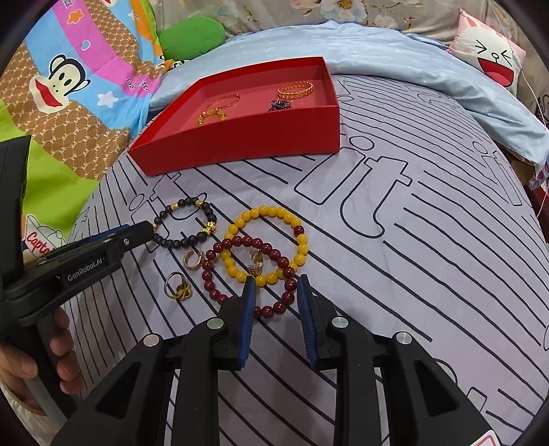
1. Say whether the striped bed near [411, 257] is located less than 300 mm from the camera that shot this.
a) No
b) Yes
b
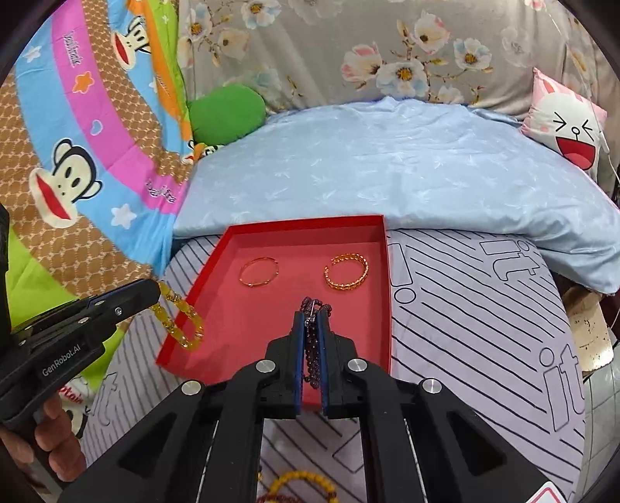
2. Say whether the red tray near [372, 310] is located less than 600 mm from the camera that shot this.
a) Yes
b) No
a
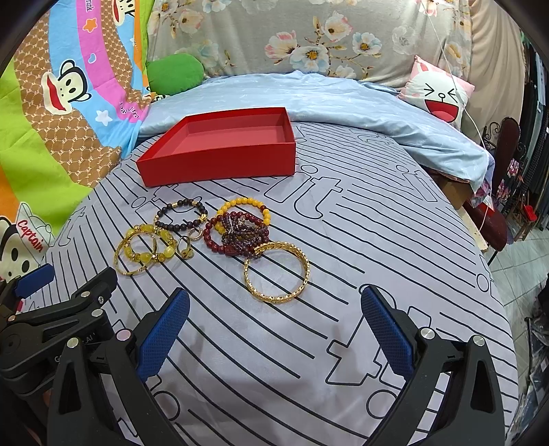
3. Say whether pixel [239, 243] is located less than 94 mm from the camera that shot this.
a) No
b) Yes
a
